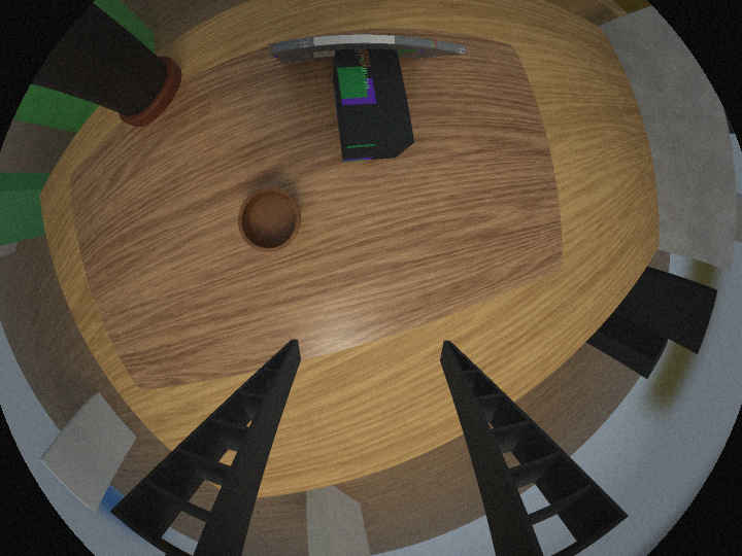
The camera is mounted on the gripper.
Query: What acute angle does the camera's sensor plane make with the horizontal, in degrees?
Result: 17
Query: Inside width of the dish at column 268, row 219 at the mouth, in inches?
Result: 2
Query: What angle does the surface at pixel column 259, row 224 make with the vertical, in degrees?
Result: 90
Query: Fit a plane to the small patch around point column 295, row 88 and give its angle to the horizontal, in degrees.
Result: 0
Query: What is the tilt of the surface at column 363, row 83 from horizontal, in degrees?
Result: 0
